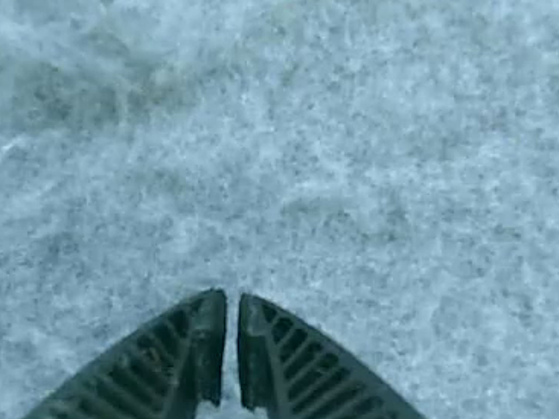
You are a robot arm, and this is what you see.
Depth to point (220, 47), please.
Around 14.1 cm.

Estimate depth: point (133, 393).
Point (133, 393) sits about 9.9 cm away.

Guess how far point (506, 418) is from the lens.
Somewhere near 13.2 cm.

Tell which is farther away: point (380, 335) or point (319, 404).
I'd go with point (380, 335).

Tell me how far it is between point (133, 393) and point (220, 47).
Looks like 7.3 cm.

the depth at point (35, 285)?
Roughly 13.7 cm.

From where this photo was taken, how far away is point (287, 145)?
Roughly 13.9 cm from the viewpoint.

